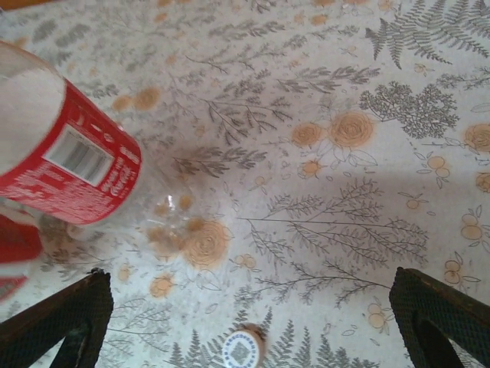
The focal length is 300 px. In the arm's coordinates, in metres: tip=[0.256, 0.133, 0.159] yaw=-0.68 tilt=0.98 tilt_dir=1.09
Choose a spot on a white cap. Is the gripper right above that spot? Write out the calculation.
White cap: pixel (243, 345)
Going straight down, the gripper lands at: (309, 318)
Offset right in the picture ≈ -0.049 m
Offset up in the picture ≈ -0.017 m
Picture right, in the arm's axes = (cos(yaw), sin(yaw)) = (cos(-0.68), sin(-0.68)) = (0.778, -0.629)
Picture up, in the arm's axes = (-sin(yaw), cos(yaw)) = (0.629, 0.778)
Move = offset right × picture right + offset up × picture up = -0.049 × (0.778, -0.629) + (-0.017) × (0.629, 0.778) = (-0.049, 0.018) m
New position = tip + move = (0.256, 0.133) + (-0.049, 0.018) = (0.207, 0.151) m
Length of the move = √((-0.049)² + 0.018²) = 0.052 m
Lined up (within 0.02 m)? 0.052 ≥ 0.02, so no
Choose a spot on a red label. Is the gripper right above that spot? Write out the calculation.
Red label: pixel (79, 175)
Going straight down, the gripper lands at: (309, 318)
Offset right in the picture ≈ -0.094 m
Offset up in the picture ≈ 0.063 m
Picture right, in the arm's axes = (cos(yaw), sin(yaw)) = (cos(-0.68), sin(-0.68)) = (0.778, -0.629)
Picture up, in the arm's axes = (-sin(yaw), cos(yaw)) = (0.629, 0.778)
Move = offset right × picture right + offset up × picture up = -0.094 × (0.778, -0.629) + 0.063 × (0.629, 0.778) = (-0.034, 0.108) m
New position = tip + move = (0.256, 0.133) + (-0.034, 0.108) = (0.222, 0.241) m
Length of the move = √((-0.034)² + 0.108²) = 0.113 m
Lined up (within 0.02 m)? 0.113 ≥ 0.02, so no
